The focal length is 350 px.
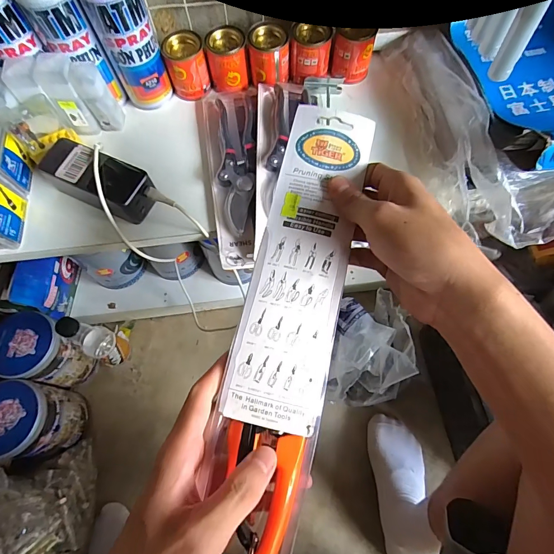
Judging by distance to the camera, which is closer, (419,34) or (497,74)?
(497,74)

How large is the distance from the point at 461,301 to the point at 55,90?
50.6cm

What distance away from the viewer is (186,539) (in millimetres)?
186

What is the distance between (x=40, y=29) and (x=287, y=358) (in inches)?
18.34

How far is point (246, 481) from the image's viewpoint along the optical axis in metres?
0.203

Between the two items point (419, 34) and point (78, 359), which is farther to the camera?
point (78, 359)

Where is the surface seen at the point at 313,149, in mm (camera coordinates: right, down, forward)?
(30, -103, 286)

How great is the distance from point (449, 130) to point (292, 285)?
1.134 feet

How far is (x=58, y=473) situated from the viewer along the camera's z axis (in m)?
0.593

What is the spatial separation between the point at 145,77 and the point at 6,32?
0.150 m

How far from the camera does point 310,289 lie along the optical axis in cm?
26.0

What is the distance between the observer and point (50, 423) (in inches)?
22.76

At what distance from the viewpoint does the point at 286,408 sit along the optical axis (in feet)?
0.796

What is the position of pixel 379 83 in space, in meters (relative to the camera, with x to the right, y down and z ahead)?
(0.154, -0.290, 0.529)

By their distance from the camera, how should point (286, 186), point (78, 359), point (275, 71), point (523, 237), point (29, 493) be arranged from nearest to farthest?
point (286, 186) < point (523, 237) < point (275, 71) < point (29, 493) < point (78, 359)

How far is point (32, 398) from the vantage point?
1.844 ft

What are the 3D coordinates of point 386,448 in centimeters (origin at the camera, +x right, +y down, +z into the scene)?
(19.2, 30.0, 61.9)

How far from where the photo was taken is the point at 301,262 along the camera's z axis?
10.39 inches

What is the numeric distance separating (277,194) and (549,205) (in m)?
0.370

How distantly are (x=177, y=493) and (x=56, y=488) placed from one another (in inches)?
20.34

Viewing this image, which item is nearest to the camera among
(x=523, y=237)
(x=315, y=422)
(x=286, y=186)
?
(x=315, y=422)

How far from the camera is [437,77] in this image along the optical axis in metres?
0.470

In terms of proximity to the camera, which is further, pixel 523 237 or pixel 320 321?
pixel 523 237
